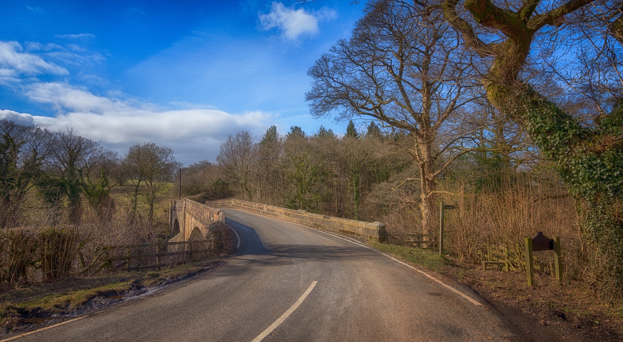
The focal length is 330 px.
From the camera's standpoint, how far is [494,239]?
897 centimetres

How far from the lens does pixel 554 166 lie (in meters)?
6.71

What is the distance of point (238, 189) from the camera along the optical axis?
51969 mm

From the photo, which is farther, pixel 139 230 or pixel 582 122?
pixel 139 230

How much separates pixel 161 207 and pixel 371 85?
32.8 metres

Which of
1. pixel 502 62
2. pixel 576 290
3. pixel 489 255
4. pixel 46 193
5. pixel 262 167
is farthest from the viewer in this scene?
pixel 262 167

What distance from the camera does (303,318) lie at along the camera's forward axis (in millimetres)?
5062

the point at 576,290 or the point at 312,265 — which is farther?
the point at 312,265

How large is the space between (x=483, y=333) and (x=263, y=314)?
3.19 meters

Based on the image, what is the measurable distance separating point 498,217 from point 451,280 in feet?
8.23

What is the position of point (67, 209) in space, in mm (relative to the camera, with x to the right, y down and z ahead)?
(-11007, 1747, 14820)

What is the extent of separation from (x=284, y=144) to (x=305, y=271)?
3162cm

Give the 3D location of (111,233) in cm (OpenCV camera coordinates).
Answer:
(-671, 209, 1103)

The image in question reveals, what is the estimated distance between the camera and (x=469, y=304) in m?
5.67

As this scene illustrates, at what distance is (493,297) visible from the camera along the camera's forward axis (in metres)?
6.13

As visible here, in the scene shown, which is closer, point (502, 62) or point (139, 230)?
point (502, 62)

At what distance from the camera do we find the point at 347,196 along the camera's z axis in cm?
3656

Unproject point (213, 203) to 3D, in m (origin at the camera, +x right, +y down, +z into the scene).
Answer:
(-14.45, 4.77, 48.47)

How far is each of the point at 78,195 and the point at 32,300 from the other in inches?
1095

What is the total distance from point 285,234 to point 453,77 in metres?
11.8

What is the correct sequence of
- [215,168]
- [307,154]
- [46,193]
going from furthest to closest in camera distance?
[215,168], [307,154], [46,193]

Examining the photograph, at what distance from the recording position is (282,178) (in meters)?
40.7

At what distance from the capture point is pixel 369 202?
28672 millimetres
